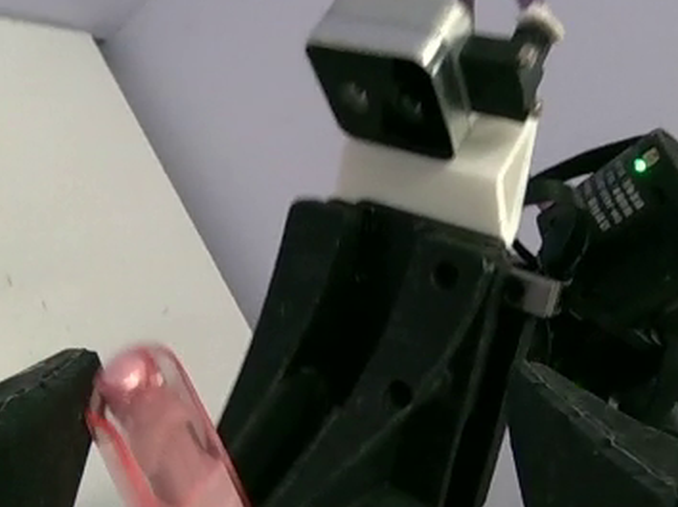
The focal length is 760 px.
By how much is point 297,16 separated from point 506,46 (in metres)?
0.712

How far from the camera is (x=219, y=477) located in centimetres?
17.0

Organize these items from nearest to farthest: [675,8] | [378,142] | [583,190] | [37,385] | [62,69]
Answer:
[37,385]
[378,142]
[583,190]
[675,8]
[62,69]

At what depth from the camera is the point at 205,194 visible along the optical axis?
3.116 ft

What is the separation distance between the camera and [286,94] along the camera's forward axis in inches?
34.99

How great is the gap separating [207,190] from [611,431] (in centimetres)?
87.5

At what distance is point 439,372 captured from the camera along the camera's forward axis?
0.187 metres

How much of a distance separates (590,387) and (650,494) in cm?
21.5

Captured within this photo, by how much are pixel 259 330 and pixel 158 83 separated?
809 millimetres

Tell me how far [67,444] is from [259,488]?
0.259 feet

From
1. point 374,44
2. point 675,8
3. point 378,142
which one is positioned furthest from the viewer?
point 675,8

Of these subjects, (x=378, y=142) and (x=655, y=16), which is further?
(x=655, y=16)

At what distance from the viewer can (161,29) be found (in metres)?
0.947

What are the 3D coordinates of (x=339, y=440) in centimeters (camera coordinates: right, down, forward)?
(0.0, 4.6, 18.4)

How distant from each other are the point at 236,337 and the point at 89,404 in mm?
727

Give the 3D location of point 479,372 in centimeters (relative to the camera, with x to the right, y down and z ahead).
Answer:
(3.8, 3.2, 20.2)

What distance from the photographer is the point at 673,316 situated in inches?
10.76

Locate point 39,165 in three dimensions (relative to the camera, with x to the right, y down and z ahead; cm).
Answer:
(-29.7, -8.7, 74.6)

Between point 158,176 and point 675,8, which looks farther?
point 158,176

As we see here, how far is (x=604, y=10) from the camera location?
731 millimetres

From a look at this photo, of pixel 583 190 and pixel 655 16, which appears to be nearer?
pixel 583 190

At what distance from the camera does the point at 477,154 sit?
0.703ft

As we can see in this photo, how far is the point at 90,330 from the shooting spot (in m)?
0.691
